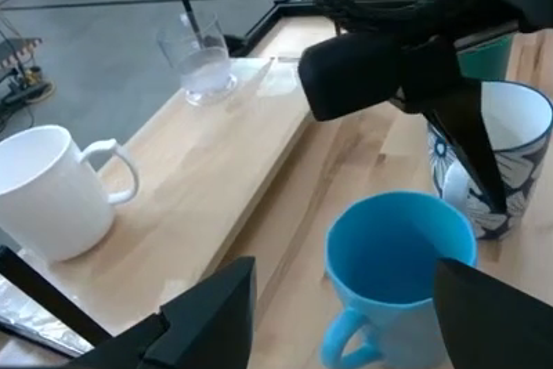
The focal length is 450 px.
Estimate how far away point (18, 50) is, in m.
3.169
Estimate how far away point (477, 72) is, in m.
0.397
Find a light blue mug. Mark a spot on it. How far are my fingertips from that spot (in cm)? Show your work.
Where the fingertips would meet: at (346, 275), depth ~ 11.0 cm
Light blue mug: at (398, 277), depth ~ 33.6 cm
Ahead = object depth - fingertip depth = 33.6 - 11.0 = 22.6 cm
Right of the fingertips ~ 6.0 cm
Down from the fingertips ~ 4.1 cm
Total distance = sqrt(ahead**2 + right**2 + down**2) = sqrt(22.6**2 + 6.0**2 + 4.1**2) = 23.7 cm
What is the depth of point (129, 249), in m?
0.382
